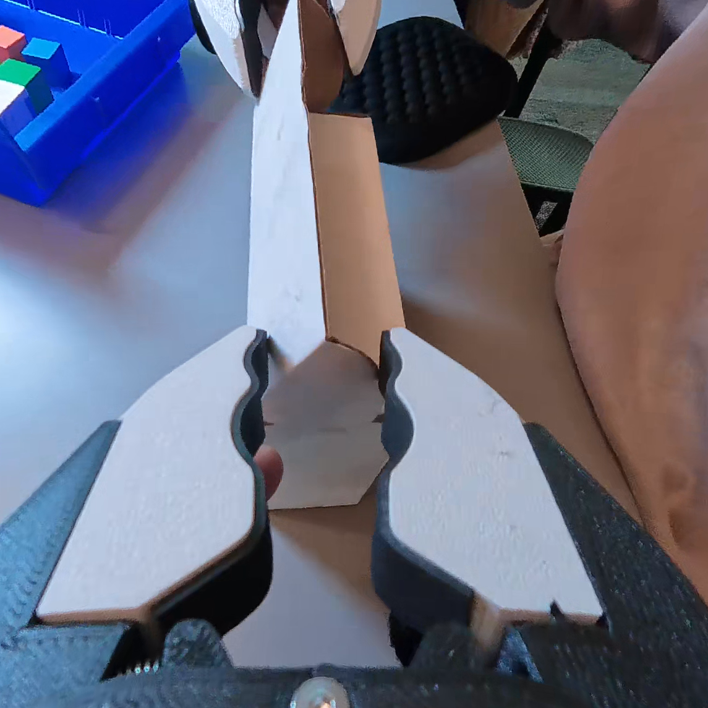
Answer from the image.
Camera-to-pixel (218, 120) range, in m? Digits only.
0.376
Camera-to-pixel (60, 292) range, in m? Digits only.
0.279
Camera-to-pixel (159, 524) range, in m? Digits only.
0.071
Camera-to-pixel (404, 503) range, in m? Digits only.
0.077
